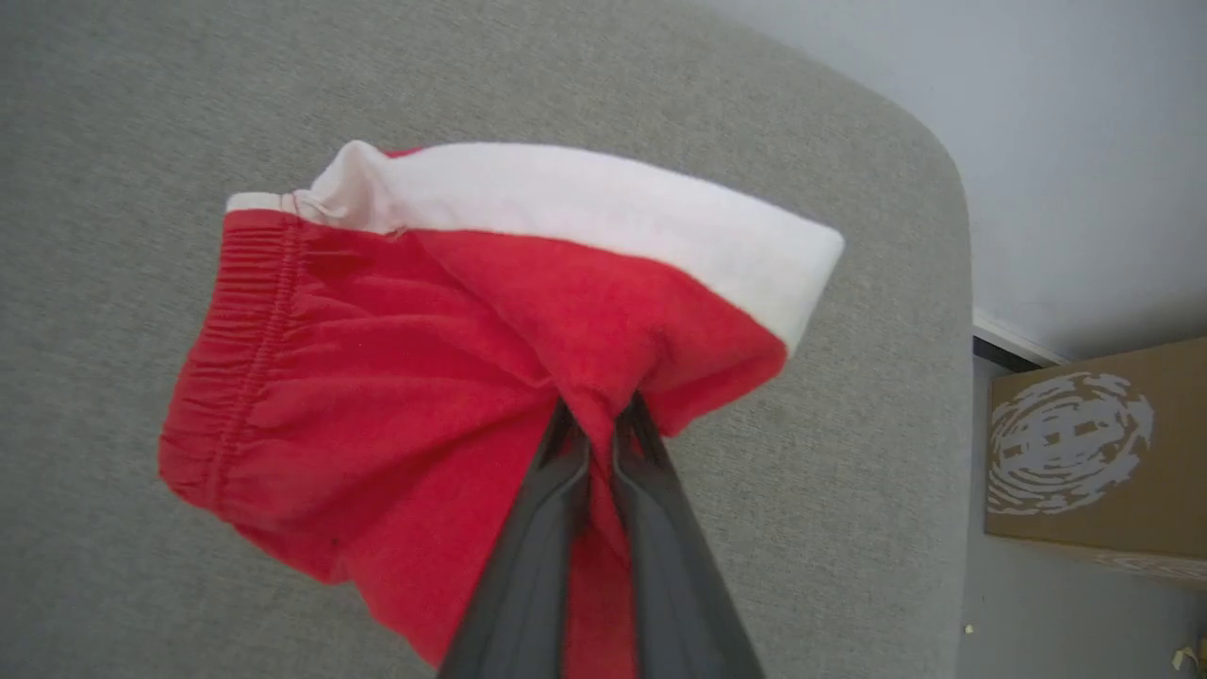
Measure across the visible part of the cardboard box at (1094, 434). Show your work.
True size ≈ 24.6 cm
Endpoints: (1094, 358), (1094, 561)
Size in pixels = 561 − 358 = 203 px
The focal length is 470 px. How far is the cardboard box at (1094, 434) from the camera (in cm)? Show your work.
Distance from the camera = focal length × true size ÷ size in pixels = 470 × 24.6 ÷ 203 = 57.0 cm
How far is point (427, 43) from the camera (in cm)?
22.2
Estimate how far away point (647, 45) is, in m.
0.27
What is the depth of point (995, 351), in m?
0.68
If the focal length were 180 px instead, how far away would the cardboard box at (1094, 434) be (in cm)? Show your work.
Distance from the camera = focal length × true size ÷ size in pixels = 180 × 24.6 ÷ 203 = 21.8 cm
